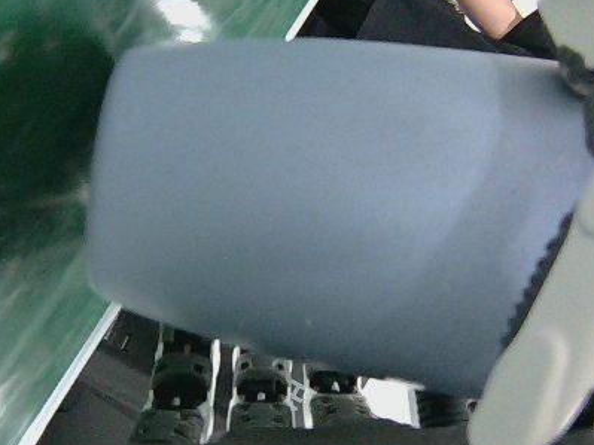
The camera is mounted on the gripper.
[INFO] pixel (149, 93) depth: 0.122 meters
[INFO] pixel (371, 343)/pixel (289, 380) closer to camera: Pixel (371, 343)
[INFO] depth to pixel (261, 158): 0.111 meters
